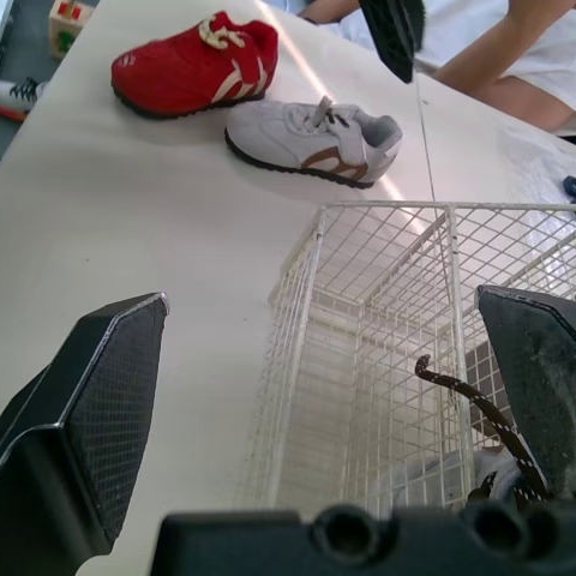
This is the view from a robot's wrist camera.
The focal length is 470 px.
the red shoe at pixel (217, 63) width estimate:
71mm.
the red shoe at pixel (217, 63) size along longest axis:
154mm.
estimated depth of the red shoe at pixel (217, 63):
407mm.
